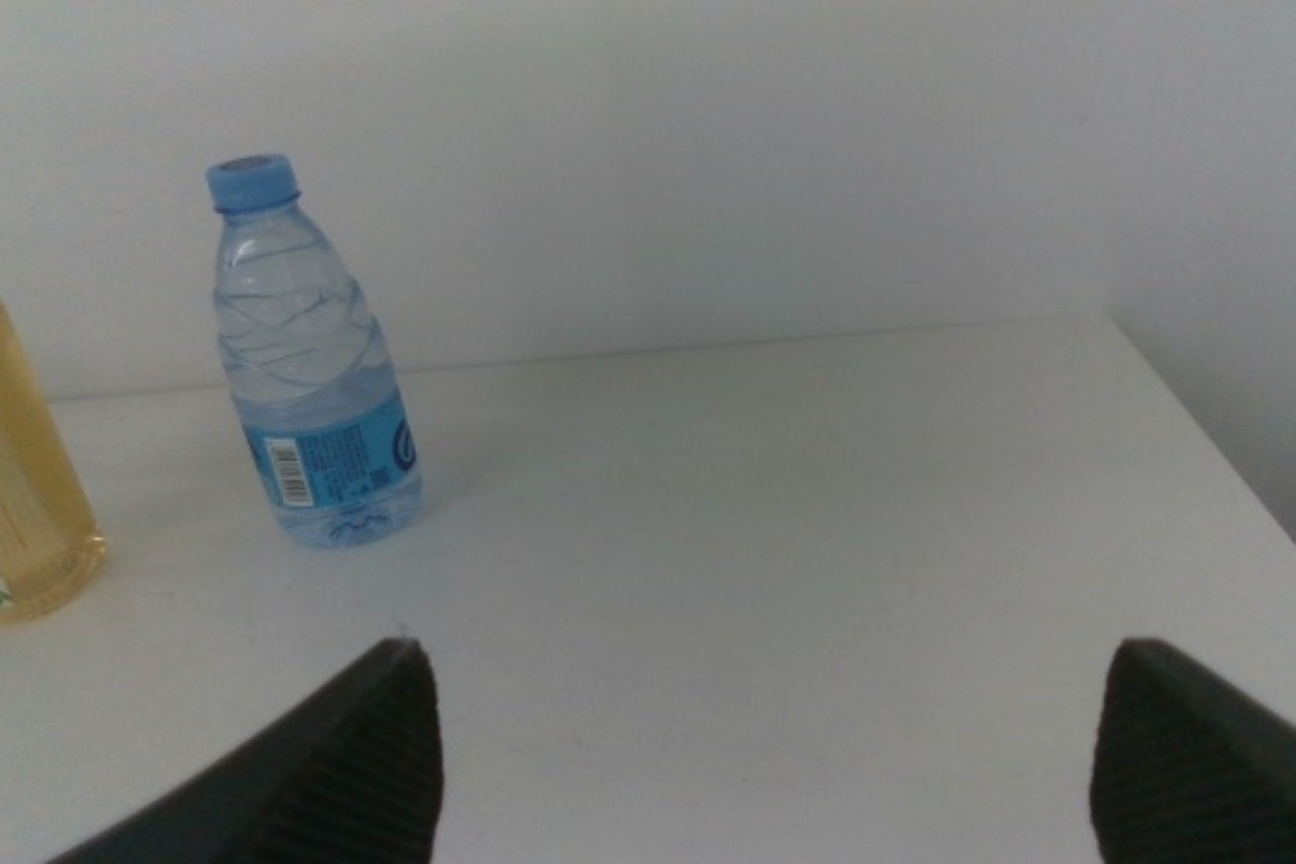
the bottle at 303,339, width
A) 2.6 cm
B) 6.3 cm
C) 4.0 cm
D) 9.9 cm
B)
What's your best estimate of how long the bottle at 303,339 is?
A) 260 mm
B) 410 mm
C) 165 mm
C)
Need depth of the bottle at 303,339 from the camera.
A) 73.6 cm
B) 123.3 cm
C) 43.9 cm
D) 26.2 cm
C)
